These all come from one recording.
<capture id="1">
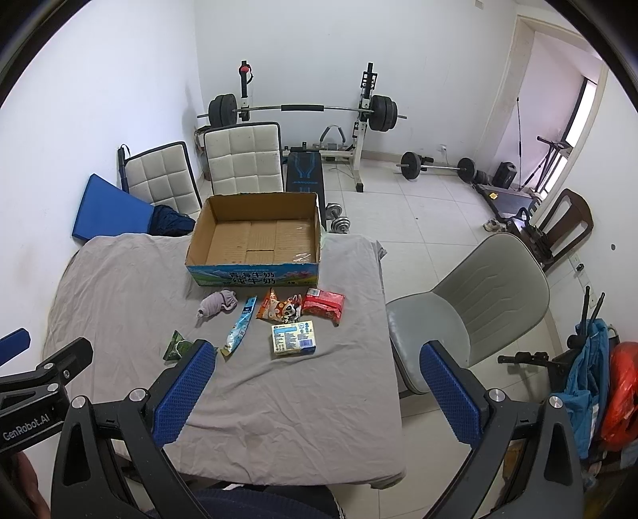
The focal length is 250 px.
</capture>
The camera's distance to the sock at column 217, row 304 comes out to 559 mm.
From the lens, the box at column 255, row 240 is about 703 mm away.
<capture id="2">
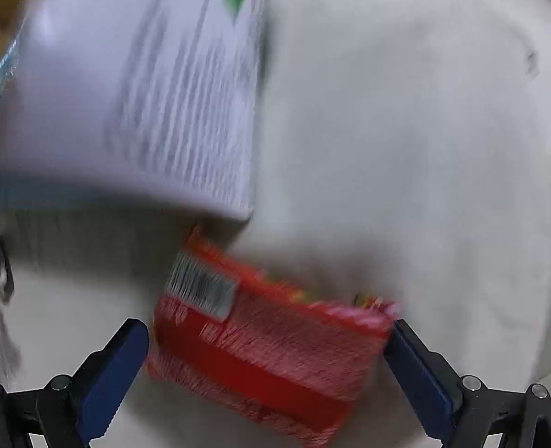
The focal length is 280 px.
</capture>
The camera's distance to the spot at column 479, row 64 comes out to 110 mm.
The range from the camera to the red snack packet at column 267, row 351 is 95 mm.
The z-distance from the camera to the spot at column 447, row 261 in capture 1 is 1622 mm.
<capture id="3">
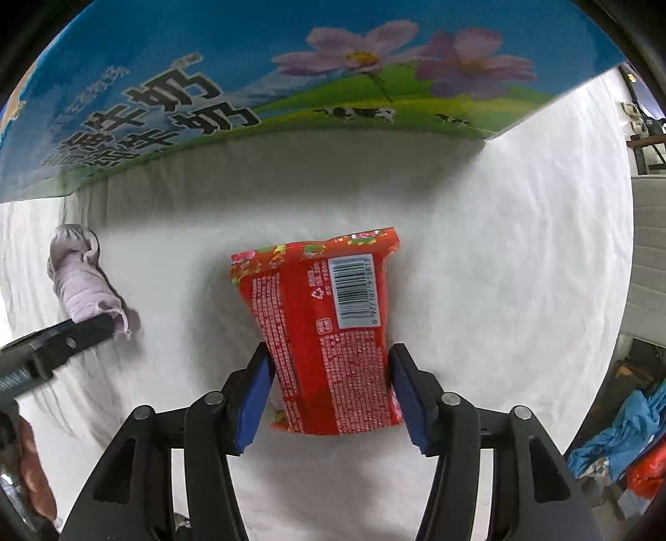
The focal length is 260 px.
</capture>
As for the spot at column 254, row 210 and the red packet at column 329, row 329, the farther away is the spot at column 254, row 210.
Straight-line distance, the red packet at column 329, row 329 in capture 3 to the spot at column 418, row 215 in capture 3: 66 mm.
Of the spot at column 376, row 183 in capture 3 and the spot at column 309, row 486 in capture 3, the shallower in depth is the spot at column 376, row 183 in capture 3.
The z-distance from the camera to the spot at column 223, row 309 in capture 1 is 576 mm.
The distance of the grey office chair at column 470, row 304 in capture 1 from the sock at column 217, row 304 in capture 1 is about 904 mm.
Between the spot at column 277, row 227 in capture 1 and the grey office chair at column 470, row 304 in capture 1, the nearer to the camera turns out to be the spot at column 277, row 227 in capture 1.
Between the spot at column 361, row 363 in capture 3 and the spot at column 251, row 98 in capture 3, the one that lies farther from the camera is the spot at column 361, row 363 in capture 3.
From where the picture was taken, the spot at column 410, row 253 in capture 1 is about 1638 mm away.
